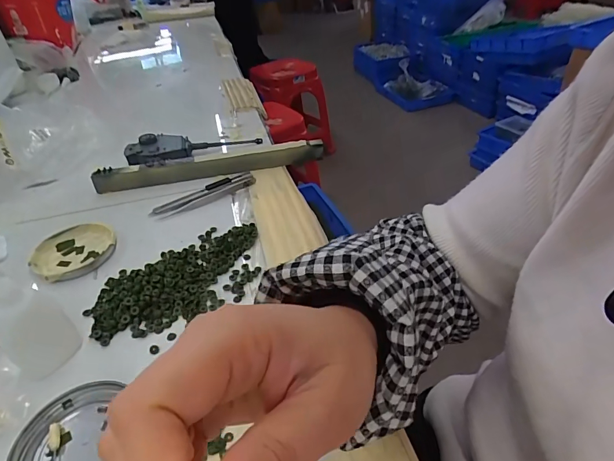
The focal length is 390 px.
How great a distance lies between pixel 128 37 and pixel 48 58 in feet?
1.63

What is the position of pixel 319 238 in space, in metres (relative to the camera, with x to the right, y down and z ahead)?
(0.013, 0.009, 0.423)

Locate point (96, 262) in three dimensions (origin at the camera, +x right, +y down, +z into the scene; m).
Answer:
(-0.213, 0.032, 0.395)

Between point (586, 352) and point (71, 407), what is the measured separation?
0.33 m

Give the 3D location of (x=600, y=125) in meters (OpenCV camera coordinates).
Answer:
(0.155, -0.055, 0.207)

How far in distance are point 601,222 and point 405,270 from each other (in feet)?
0.35

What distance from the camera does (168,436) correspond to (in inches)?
4.11

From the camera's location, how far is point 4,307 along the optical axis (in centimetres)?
26.6

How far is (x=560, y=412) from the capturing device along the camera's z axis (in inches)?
8.78

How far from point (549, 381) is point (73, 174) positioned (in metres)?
0.59

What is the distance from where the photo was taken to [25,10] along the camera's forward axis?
1.02 metres

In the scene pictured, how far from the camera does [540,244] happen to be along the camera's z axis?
24.0 cm

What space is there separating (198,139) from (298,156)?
1.06 m

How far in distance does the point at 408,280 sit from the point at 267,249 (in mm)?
190

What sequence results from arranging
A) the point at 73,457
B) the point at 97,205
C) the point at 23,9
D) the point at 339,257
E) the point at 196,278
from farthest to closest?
the point at 23,9 > the point at 97,205 > the point at 196,278 > the point at 73,457 > the point at 339,257

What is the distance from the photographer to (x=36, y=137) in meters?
0.56

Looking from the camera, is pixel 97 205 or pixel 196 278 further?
pixel 97 205

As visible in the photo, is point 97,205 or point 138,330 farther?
point 97,205

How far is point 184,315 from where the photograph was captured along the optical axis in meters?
0.33

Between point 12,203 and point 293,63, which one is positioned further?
point 293,63

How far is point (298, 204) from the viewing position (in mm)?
457

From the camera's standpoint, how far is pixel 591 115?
20.7 cm

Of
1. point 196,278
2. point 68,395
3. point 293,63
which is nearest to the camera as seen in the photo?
point 68,395
